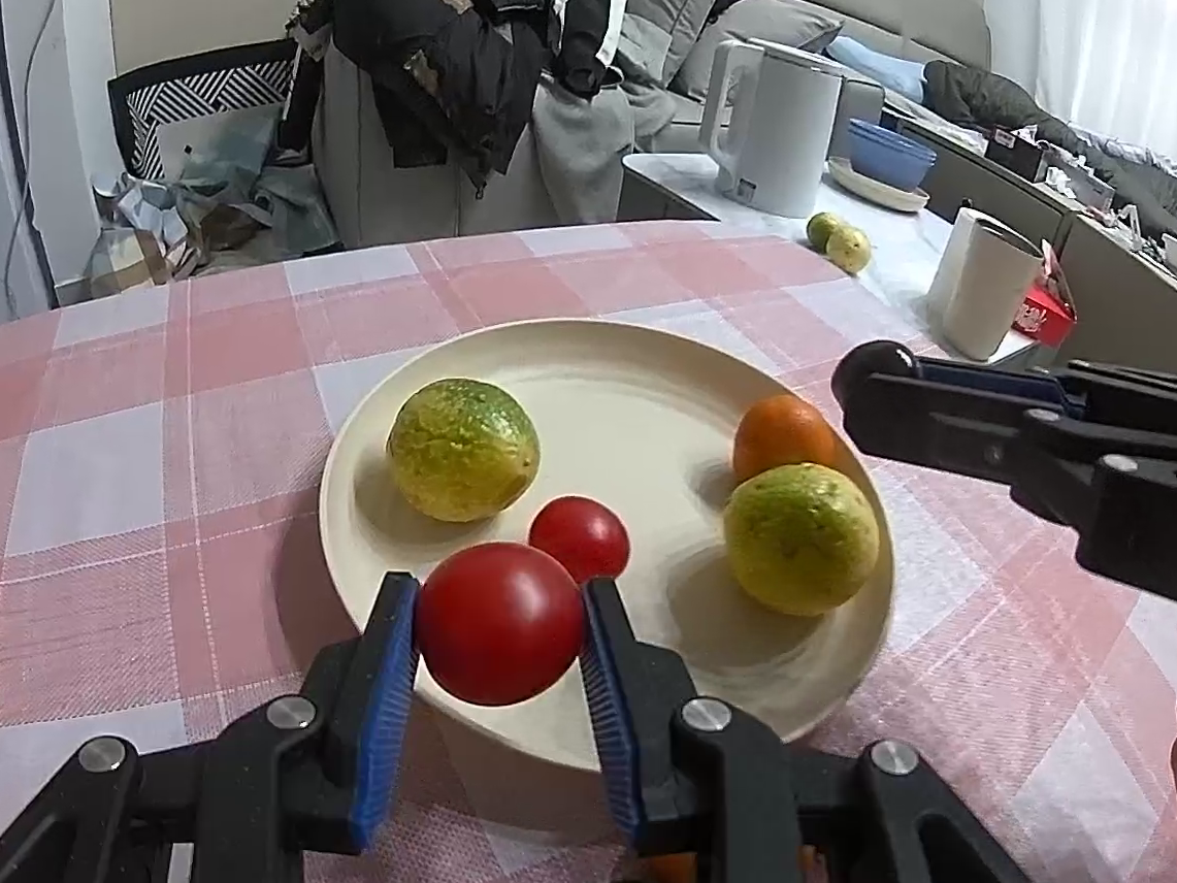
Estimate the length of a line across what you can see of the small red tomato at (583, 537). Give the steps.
Actual span ≈ 3.3 cm
Edges: (544, 506), (623, 570)
Span in the image = √((623 − 544)² + (570 − 506)²) = 102 px
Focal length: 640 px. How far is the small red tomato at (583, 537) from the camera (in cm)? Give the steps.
Depth = focal length × actual span ÷ span in the image = 640 × 3.3 ÷ 102 = 20.7 cm
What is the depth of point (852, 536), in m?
0.172
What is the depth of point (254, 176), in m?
1.445
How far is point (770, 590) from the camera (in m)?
0.185
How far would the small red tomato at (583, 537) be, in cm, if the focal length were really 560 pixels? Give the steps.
Depth = focal length × actual span ÷ span in the image = 560 × 3.3 ÷ 102 = 18.1 cm
